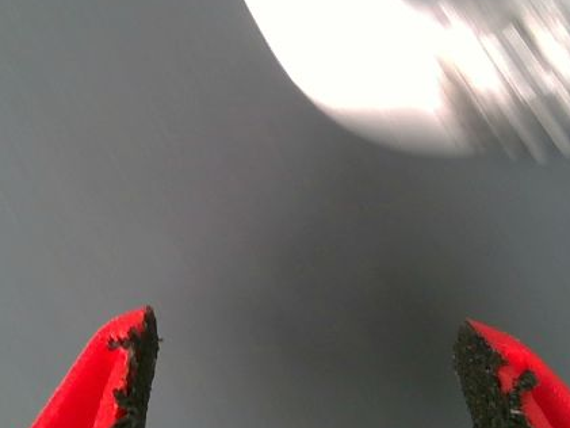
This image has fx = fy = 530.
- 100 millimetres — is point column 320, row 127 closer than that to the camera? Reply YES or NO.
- NO
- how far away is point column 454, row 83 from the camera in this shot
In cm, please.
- 18.5 centimetres
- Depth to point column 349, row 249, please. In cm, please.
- 19.4 centimetres
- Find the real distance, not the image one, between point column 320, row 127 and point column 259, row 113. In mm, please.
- 22 millimetres
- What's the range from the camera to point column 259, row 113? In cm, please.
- 18.8 centimetres
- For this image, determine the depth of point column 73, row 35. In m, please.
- 0.183 metres
